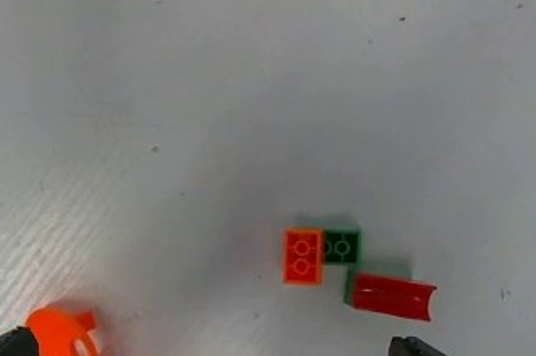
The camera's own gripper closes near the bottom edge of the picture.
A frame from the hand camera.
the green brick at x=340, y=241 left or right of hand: right
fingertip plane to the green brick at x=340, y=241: 10.7 centimeters
